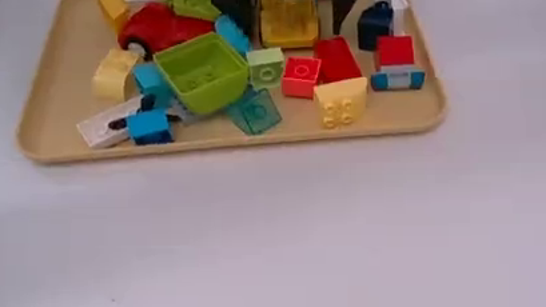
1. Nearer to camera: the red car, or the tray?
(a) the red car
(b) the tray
b
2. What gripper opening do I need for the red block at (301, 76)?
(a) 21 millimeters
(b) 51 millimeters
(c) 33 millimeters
c
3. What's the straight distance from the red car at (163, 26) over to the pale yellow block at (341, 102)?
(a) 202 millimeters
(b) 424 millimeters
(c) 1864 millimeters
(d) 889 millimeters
a
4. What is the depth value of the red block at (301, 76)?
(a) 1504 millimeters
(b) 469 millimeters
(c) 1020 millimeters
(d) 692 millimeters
b
